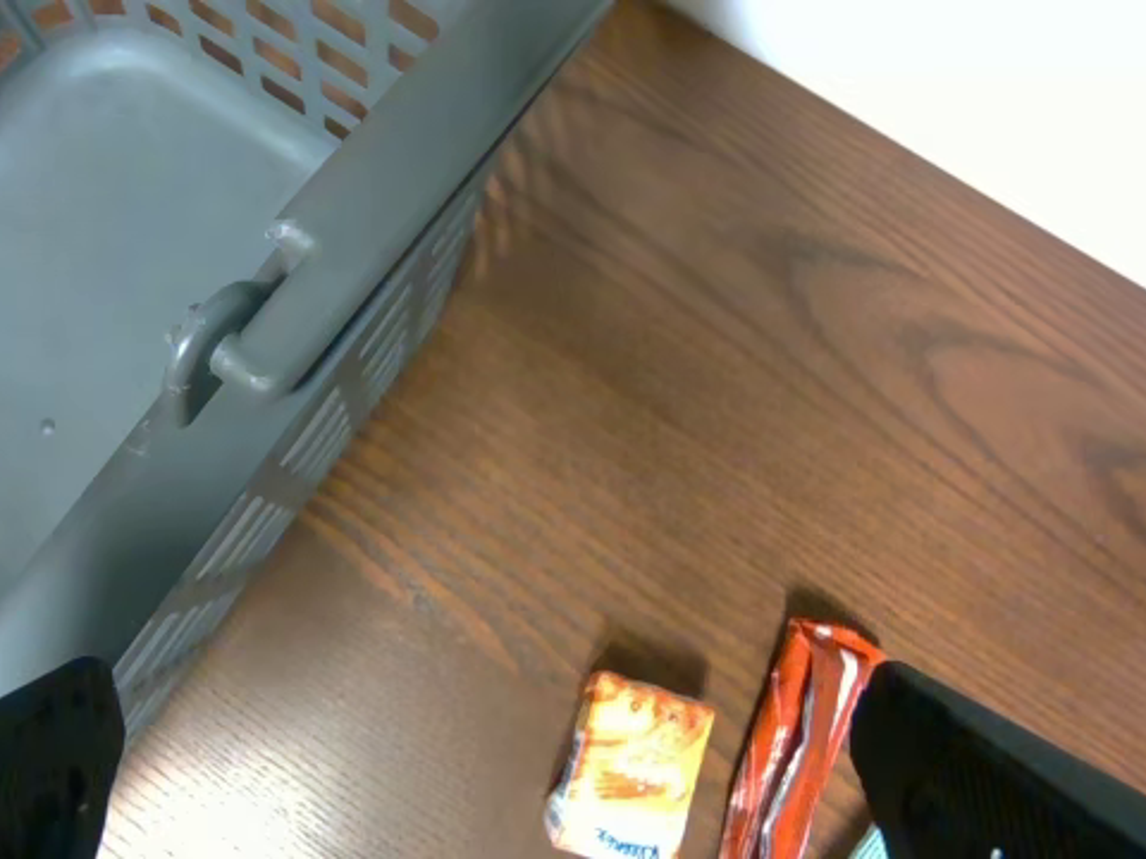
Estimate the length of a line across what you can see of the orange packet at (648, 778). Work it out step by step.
Physical size ~ 5.3 cm
Edge pixels: (571, 757), (693, 791)
Size in the image = sqrt((693 - 571)**2 + (791 - 757)**2) = 127 px
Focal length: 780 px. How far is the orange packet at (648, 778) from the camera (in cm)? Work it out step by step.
Distance from the camera = focal length * physical size / size in the image = 780 * 5.3 / 127 = 32.6 cm
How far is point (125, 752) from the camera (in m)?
0.342
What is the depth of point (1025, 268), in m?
0.415
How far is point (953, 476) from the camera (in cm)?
39.0
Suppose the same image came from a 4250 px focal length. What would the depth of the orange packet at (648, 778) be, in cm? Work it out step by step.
Distance from the camera = focal length * physical size / size in the image = 4250 * 5.3 / 127 = 177.4 cm
